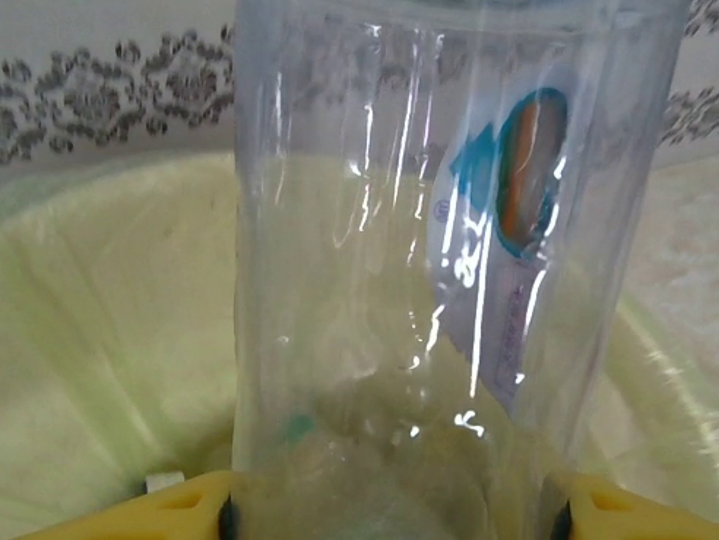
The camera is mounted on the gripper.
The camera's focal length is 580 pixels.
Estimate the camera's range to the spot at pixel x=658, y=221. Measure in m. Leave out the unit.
0.566
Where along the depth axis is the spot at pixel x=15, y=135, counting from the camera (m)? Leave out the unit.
0.358
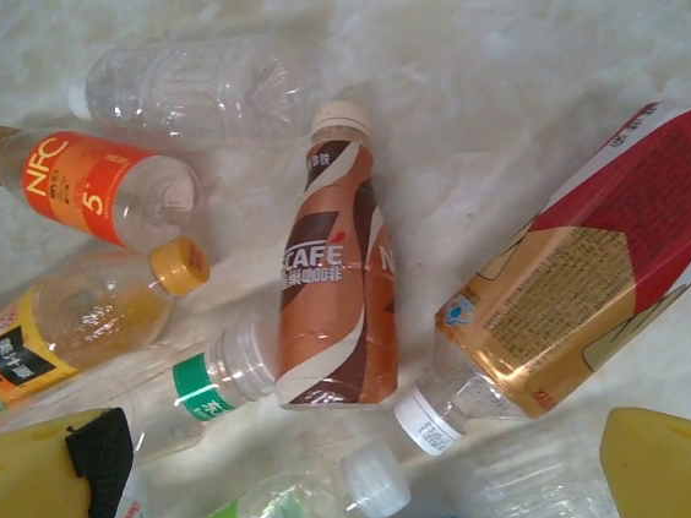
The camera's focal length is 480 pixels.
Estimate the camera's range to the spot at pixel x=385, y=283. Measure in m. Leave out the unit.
0.230
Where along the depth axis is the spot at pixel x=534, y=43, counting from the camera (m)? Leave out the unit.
0.274
